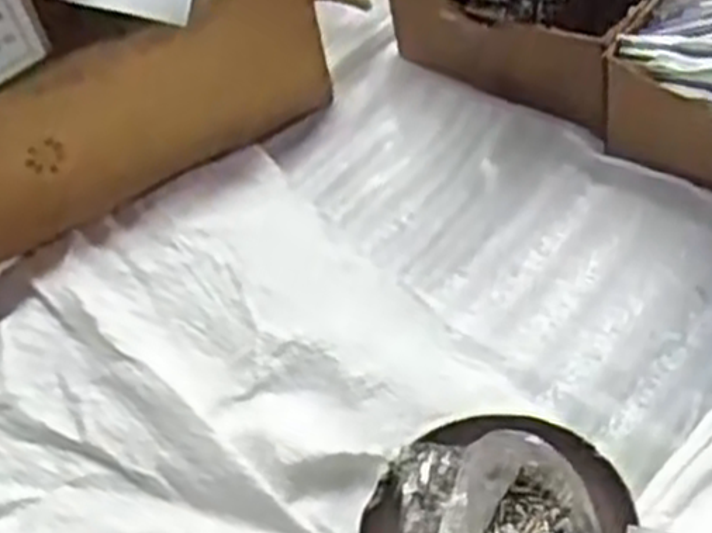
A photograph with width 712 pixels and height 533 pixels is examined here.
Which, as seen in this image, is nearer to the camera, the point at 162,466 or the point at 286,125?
the point at 162,466

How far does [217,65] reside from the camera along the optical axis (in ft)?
1.991

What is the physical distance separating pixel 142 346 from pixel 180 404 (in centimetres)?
4.9

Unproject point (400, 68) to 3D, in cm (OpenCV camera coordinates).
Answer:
(2.9, -12.3, 68.6)

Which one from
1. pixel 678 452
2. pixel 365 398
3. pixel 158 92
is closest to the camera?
pixel 678 452

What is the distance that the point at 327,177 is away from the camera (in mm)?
623

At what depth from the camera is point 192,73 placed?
1.983 ft

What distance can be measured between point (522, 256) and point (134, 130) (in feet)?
0.730

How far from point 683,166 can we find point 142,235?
0.294 m

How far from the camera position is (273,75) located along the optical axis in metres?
0.629

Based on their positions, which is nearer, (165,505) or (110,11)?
(165,505)

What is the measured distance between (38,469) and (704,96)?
37.0cm

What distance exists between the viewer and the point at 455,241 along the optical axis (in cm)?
58.7

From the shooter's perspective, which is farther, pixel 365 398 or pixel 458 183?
pixel 458 183

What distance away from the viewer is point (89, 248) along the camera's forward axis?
1.972 ft

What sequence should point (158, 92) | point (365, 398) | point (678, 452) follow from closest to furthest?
point (678, 452)
point (365, 398)
point (158, 92)

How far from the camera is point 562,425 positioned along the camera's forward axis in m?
0.502

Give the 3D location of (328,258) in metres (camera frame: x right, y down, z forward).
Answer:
(-0.014, -0.004, 0.584)

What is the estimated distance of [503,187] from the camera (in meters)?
0.595

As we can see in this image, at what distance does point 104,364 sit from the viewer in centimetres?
54.5

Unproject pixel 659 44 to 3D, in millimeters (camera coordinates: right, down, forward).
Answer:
(157, -115, 555)

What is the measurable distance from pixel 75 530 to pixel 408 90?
0.333 m

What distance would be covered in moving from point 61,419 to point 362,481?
152 millimetres
